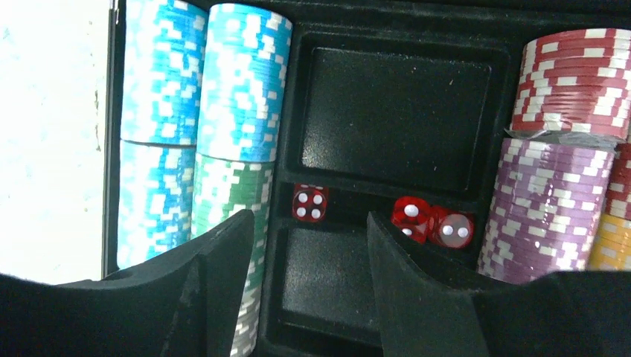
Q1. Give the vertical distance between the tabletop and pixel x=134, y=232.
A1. Its height is 0.043 metres.

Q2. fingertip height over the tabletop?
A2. The drop is 0.036 metres.

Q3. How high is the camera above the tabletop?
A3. It's 0.177 metres up.

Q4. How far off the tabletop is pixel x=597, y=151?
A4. Its height is 0.036 metres.

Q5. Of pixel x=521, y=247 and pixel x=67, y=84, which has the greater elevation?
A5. Pixel x=521, y=247 is higher.

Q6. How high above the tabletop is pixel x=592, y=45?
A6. It's 0.037 metres up.

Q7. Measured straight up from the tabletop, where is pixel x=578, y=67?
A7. It's 0.036 metres up.

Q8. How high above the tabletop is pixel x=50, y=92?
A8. Its height is 0.000 metres.

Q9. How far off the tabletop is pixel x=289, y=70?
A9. It's 0.020 metres up.

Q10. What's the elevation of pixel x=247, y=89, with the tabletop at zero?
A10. Its height is 0.040 metres.

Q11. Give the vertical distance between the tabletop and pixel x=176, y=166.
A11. Its height is 0.035 metres.

